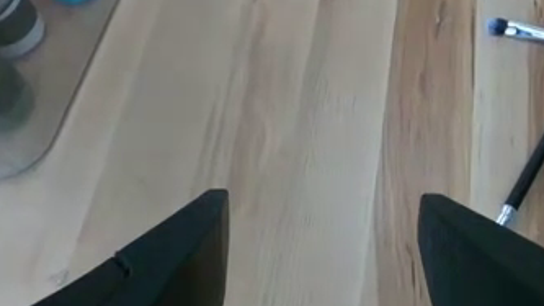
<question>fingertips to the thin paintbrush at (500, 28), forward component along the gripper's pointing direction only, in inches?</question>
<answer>7.6in</answer>
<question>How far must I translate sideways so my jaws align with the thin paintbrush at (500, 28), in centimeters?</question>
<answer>Right by 10.8cm</answer>
